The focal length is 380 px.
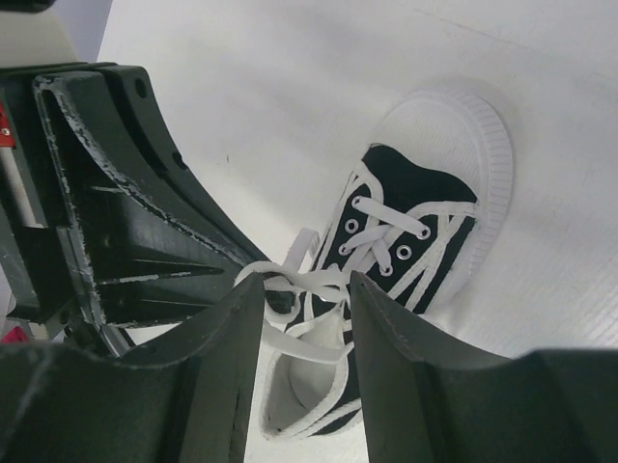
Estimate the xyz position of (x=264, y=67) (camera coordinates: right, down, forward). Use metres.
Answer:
(-0.041, -0.152, 0.336)

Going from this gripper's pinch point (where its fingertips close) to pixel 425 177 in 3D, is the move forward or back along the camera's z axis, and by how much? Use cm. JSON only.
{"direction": "forward", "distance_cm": 7.0}

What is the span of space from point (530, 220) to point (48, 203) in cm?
24.2

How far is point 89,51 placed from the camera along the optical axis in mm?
505

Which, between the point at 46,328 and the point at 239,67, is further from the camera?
the point at 239,67

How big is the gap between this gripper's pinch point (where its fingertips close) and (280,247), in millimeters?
184

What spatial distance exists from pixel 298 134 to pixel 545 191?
18.7 cm

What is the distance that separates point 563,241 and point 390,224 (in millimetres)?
99

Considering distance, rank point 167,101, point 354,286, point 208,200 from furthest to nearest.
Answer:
point 167,101, point 208,200, point 354,286

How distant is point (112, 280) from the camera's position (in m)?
0.156

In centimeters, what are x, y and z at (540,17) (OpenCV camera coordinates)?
(13.4, -12.7, 21.7)

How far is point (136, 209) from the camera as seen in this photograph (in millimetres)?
149

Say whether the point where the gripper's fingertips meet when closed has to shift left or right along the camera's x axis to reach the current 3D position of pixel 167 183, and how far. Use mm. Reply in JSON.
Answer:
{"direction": "left", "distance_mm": 57}

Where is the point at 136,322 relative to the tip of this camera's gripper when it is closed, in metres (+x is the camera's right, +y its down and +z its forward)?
(-0.074, 0.020, 0.012)

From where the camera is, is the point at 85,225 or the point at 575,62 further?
the point at 575,62

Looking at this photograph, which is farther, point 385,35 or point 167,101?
point 167,101

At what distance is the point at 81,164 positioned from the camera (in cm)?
13.5

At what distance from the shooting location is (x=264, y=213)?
0.341 meters

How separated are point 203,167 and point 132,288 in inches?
9.49

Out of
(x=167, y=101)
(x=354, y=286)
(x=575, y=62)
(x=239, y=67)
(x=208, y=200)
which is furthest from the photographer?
(x=167, y=101)

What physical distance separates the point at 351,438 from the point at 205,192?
23.6 cm

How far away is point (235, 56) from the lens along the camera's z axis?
1.166 feet

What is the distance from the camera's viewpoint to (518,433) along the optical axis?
0.116 ft

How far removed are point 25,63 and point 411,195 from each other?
185 mm

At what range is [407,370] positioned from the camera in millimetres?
61

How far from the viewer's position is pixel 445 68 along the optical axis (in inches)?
9.75

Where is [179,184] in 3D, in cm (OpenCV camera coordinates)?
(-5.4, -2.1, 15.6)
